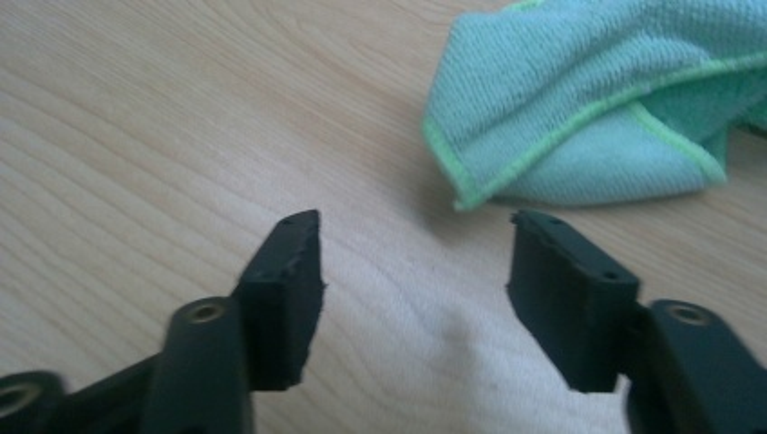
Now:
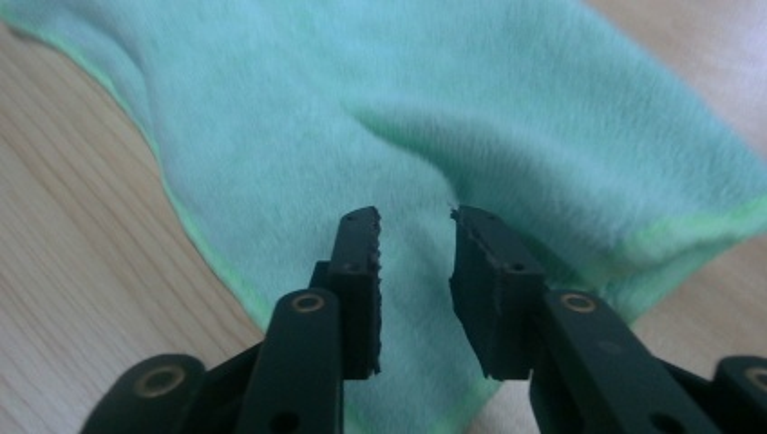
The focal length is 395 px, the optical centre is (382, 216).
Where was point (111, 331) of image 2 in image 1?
out of view
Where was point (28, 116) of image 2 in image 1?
out of view
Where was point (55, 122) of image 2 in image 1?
out of view
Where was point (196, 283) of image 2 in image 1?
[22, 239]
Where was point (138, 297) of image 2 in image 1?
out of view
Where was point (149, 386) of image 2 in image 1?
on the gripper
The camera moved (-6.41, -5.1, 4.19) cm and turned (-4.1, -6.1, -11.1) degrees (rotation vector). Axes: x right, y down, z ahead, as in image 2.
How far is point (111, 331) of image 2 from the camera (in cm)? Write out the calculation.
In image 1: out of view, so can't triangulate
Depth by eye ≈ 12.4 cm
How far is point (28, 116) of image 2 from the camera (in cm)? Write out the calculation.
In image 1: out of view, so can't triangulate
Depth by eye ≈ 15.6 cm
